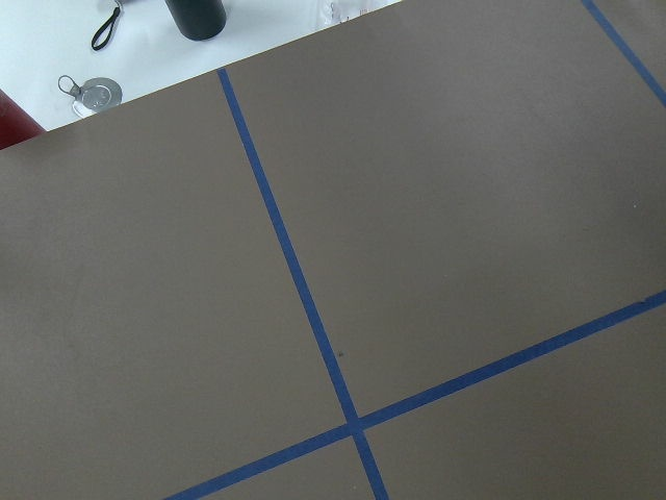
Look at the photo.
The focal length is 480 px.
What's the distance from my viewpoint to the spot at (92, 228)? 48.4 cm
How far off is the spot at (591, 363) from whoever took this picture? 40.5 cm
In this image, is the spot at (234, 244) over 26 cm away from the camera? Yes
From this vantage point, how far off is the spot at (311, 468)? 39.5 cm
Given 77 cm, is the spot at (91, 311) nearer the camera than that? Yes
